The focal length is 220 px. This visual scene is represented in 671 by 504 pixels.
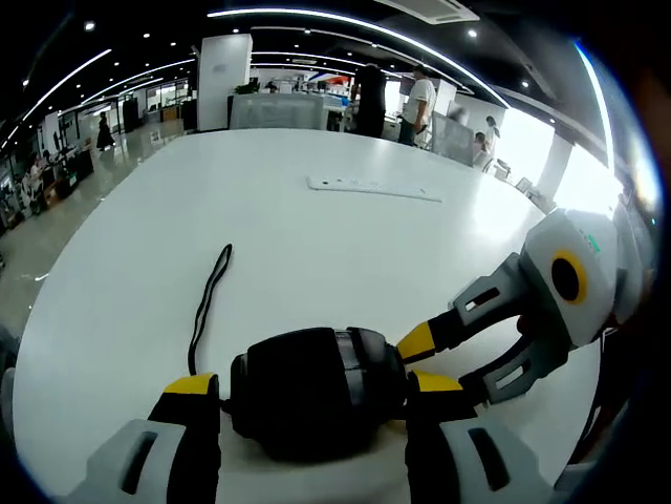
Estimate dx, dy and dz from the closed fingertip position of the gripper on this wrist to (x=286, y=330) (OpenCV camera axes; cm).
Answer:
(-3.4, -0.8, 5.6)

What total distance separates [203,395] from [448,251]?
32.3 cm

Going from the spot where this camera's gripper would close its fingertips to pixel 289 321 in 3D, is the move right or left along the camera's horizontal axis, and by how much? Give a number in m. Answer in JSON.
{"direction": "left", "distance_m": 0.032}

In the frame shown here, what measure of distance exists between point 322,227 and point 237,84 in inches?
208.67

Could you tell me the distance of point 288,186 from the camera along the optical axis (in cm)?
34.9

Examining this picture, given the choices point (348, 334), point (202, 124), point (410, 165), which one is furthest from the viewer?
point (202, 124)

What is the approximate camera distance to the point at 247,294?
18.9cm

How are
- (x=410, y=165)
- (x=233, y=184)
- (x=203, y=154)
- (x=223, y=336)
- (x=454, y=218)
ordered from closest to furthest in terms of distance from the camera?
(x=223, y=336), (x=233, y=184), (x=454, y=218), (x=203, y=154), (x=410, y=165)

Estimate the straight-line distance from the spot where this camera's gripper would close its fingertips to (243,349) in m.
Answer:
0.075

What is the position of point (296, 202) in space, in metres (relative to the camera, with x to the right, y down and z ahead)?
(-0.041, -0.093, 0.314)

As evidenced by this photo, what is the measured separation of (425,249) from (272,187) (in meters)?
0.252

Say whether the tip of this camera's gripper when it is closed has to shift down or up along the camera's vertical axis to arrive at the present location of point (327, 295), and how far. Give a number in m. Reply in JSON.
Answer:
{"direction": "up", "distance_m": 0.032}

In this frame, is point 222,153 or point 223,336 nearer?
point 223,336

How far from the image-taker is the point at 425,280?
9.27 inches

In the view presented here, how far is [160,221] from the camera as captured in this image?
0.245 metres

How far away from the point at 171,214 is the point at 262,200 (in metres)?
0.138

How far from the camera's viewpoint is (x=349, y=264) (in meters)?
0.237

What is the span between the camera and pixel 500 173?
2.883 metres

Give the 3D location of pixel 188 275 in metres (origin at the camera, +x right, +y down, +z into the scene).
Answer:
(-0.134, 0.009, 0.191)

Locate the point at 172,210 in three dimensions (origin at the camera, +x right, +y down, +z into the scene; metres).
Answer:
(-0.222, -0.082, 0.265)

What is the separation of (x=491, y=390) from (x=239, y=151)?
60.2 cm

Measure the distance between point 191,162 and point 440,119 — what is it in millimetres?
1400

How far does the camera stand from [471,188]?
23.16 inches

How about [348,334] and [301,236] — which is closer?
[348,334]

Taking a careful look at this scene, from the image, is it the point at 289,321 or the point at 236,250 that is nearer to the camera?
the point at 289,321

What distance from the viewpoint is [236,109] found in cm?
84.5

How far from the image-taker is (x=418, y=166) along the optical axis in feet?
1.989
